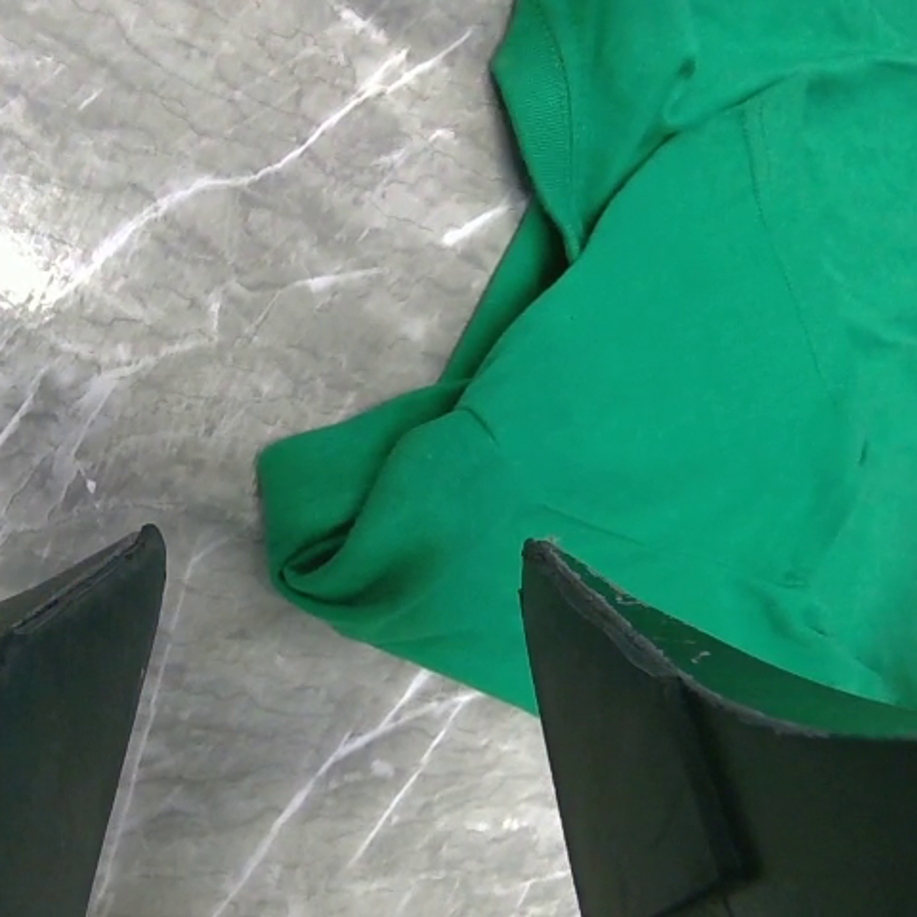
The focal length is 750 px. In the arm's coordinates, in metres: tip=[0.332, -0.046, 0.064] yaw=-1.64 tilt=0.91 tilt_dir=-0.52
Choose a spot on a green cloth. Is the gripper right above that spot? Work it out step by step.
Green cloth: pixel (709, 386)
Spot straight below the gripper: (251, 515)
Offset right in the picture ≈ 0.168 m
Offset up in the picture ≈ 0.036 m
Picture right, in the arm's axes = (cos(yaw), sin(yaw)) = (cos(-1.64), sin(-1.64)) = (-0.069, -0.998)
Picture up, in the arm's axes = (-sin(yaw), cos(yaw)) = (0.998, -0.069)
Move = offset right * picture right + offset up * picture up = 0.168 * (-0.069, -0.998) + 0.036 * (0.998, -0.069) = (0.024, -0.170) m
Goal = tip + move = (0.332, -0.046) + (0.024, -0.170) = (0.356, -0.216) m
Length of the move = sqrt(0.024^2 + (-0.170)^2) = 0.172 m
Lined up (within 0.02 m)? 0.172 >= 0.02, so no
